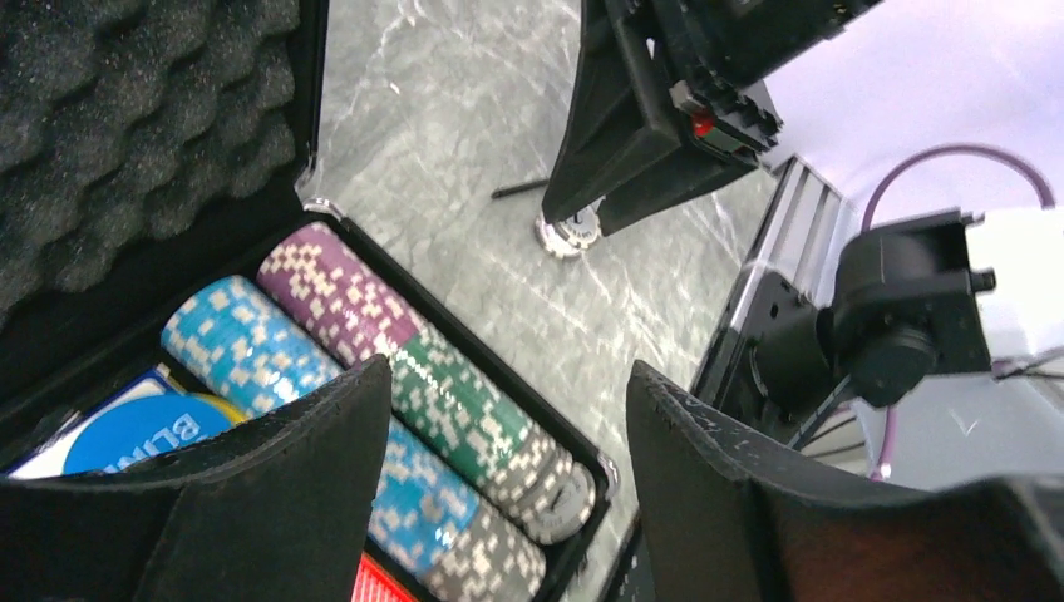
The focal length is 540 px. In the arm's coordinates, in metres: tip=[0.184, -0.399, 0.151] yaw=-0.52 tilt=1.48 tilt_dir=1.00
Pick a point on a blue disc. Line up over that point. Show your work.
Blue disc: at (161, 423)
Spot straight below the gripper: (413, 454)
Error right in the image ≈ -0.088 m
Error up in the image ≈ -0.001 m
Image right, in the arm's axes = (cos(yaw), sin(yaw)) = (cos(-0.52), sin(-0.52)) = (0.868, -0.497)
Image up, in the arm's axes = (-sin(yaw), cos(yaw)) = (0.497, 0.868)
Move = error right × image right + error up × image up = -0.088 × (0.868, -0.497) + (-0.001) × (0.497, 0.868) = (-0.077, 0.043) m
Target = tip + move = (0.184, -0.399) + (-0.077, 0.043) = (0.107, -0.356) m
Distance to move = √((-0.077)² + 0.043²) = 0.088 m
Lined up already (within 0.02 m)? 0.088 ≥ 0.02, so no
